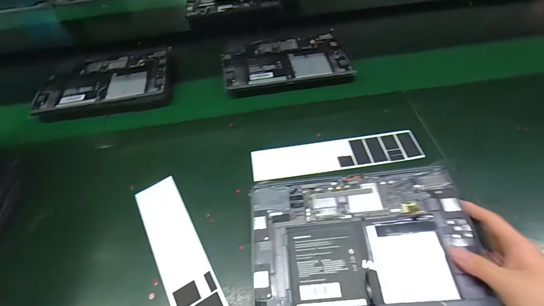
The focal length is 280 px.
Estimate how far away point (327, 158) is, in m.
0.450
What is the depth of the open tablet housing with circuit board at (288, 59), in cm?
57.9
